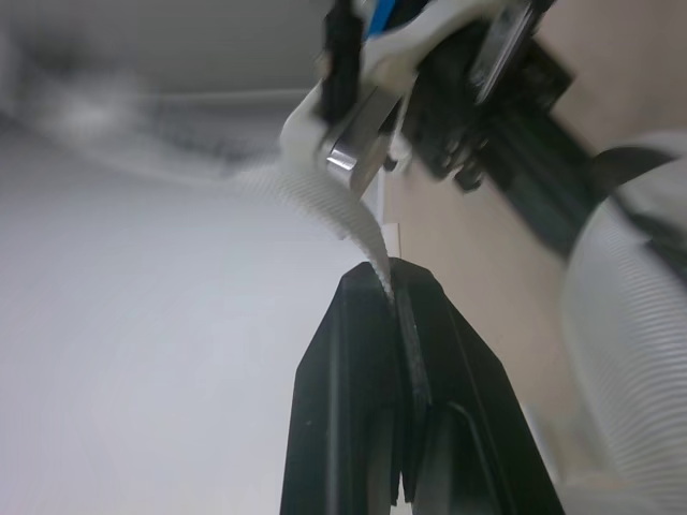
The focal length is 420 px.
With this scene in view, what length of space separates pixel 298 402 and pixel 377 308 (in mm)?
20

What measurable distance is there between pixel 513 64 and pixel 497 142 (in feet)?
0.086

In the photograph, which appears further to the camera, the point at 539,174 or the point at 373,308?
the point at 539,174

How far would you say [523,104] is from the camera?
0.481ft

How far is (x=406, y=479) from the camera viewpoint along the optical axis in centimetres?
6.5

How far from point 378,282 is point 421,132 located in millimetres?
108

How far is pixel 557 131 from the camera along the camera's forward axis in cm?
14.2

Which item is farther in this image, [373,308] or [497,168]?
[497,168]

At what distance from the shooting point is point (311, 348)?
66mm

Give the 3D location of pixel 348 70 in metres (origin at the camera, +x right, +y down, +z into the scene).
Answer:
(0.001, -0.053, 0.120)

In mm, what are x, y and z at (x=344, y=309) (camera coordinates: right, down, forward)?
(0, 9, 68)

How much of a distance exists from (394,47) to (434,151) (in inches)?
1.73

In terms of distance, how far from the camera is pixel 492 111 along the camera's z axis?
146mm

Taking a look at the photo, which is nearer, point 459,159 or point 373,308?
point 373,308

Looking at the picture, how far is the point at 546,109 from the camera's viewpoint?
0.480 feet

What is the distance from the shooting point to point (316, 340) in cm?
6.6

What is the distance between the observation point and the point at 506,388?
0.061m
